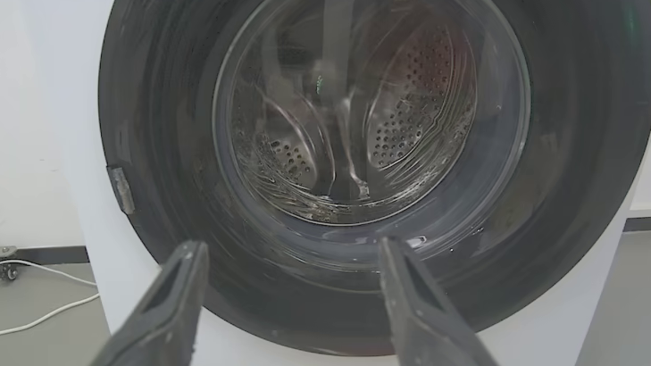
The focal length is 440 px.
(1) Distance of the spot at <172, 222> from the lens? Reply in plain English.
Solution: Its depth is about 43.2 centimetres.
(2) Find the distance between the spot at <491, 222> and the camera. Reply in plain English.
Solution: Estimated at 46.7 centimetres.
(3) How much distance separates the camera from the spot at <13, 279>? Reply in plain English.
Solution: Looks like 107.6 centimetres.
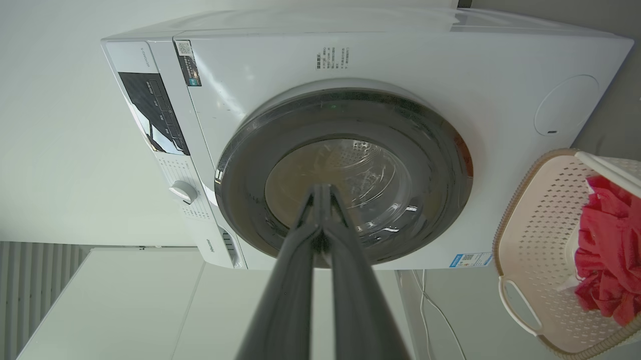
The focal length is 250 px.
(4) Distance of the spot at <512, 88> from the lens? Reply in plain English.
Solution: Its depth is about 39.3 centimetres.
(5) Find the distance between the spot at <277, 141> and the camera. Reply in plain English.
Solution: Estimated at 39.7 centimetres.
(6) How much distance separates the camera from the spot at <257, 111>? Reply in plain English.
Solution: Looks like 41.1 centimetres.
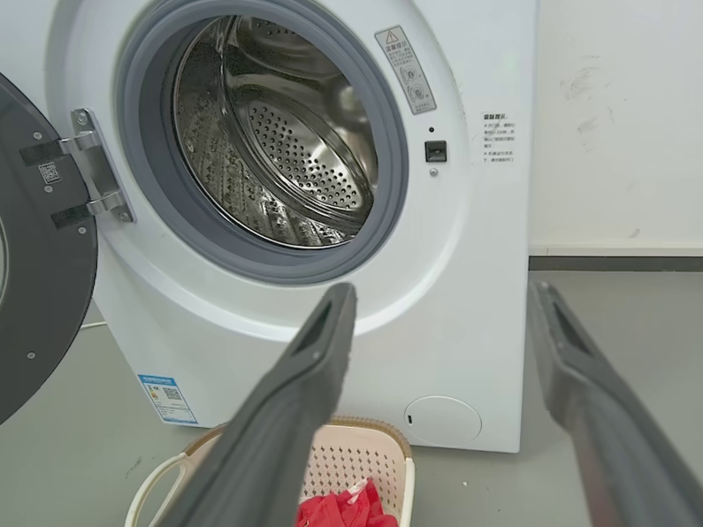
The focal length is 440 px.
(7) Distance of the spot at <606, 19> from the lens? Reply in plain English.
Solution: Its depth is about 79.3 centimetres.
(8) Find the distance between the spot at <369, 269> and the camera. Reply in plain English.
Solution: Estimated at 55.5 centimetres.
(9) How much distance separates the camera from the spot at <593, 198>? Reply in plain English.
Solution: Looks like 95.8 centimetres.
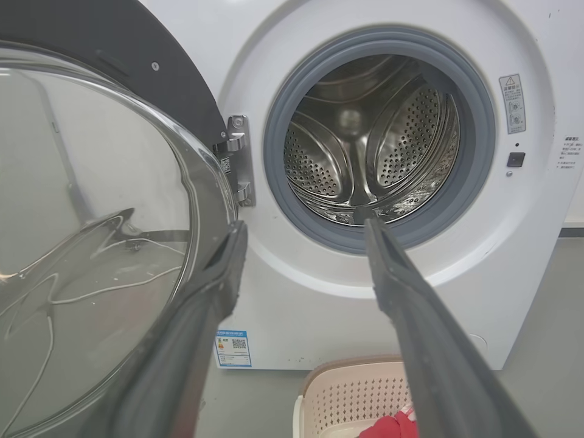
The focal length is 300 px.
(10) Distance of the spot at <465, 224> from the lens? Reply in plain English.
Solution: Its depth is about 48.0 centimetres.
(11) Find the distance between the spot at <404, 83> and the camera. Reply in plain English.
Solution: Estimated at 67.3 centimetres.
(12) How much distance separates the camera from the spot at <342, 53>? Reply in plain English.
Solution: Looks like 38.7 centimetres.
